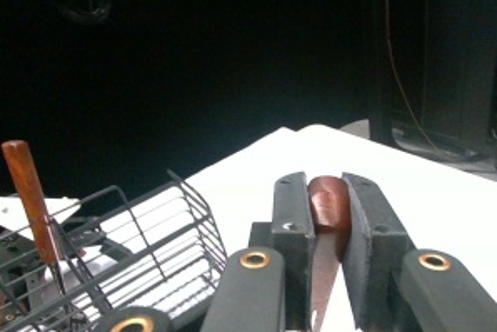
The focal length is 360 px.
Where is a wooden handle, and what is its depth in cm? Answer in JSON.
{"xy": [15, 147], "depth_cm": 25.8}
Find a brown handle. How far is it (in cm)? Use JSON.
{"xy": [329, 202], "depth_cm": 9.8}
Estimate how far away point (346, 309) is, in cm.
34.5
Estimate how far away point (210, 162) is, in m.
1.189
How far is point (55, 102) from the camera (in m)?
0.864
